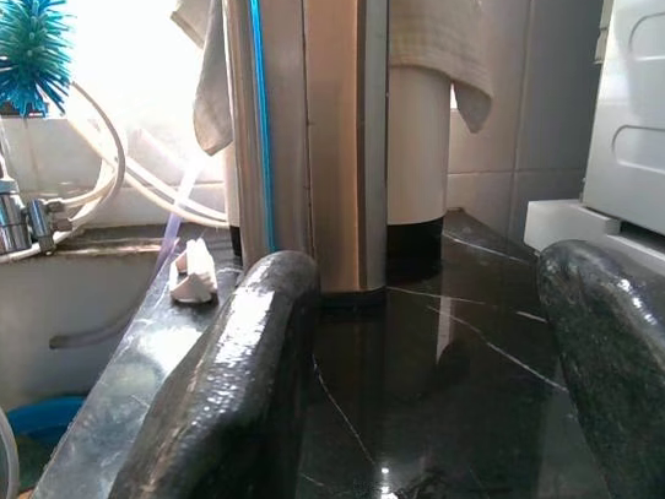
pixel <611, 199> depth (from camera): 41.1 cm
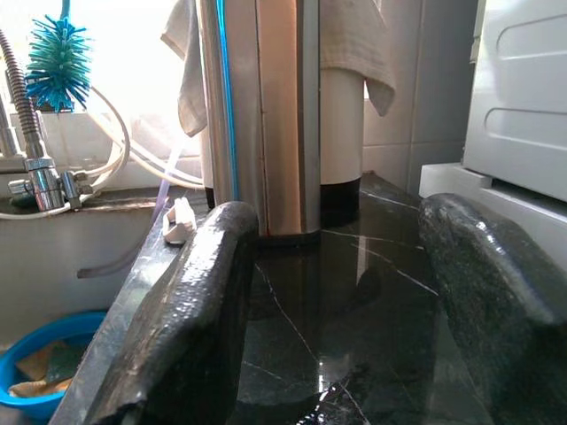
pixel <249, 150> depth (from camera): 31.8 cm
